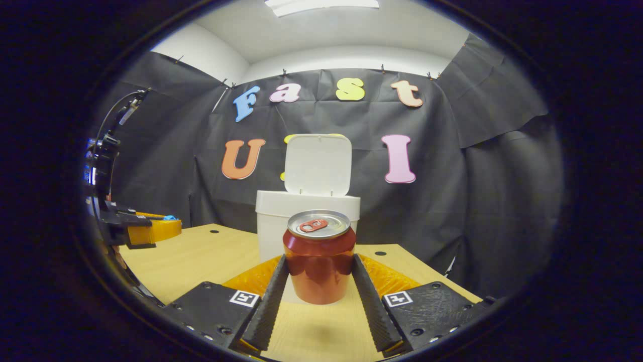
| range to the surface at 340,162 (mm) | 466 |
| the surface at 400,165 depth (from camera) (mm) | 768 |
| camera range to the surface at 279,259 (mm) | 126 |
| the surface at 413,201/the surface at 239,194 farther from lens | surface at 239,194 |
